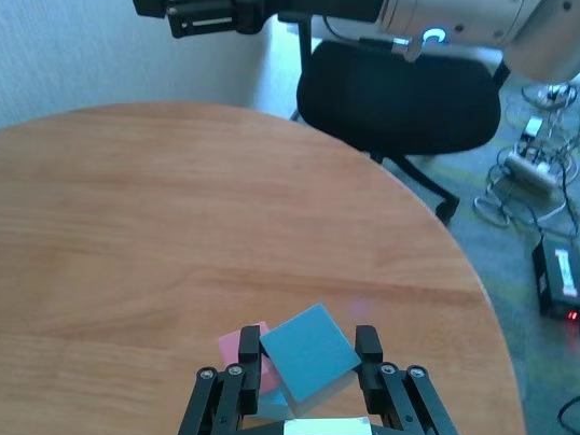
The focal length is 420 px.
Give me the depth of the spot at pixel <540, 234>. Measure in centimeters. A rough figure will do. Roughly 138 centimeters from the viewpoint.
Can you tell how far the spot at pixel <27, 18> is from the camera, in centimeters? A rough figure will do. About 52 centimeters.
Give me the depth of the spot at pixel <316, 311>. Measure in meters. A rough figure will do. About 0.18 meters from the camera.
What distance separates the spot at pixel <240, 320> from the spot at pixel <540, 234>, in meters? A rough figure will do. 1.36 meters
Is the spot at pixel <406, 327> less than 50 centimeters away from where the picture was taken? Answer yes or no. Yes
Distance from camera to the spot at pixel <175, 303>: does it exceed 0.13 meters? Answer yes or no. Yes
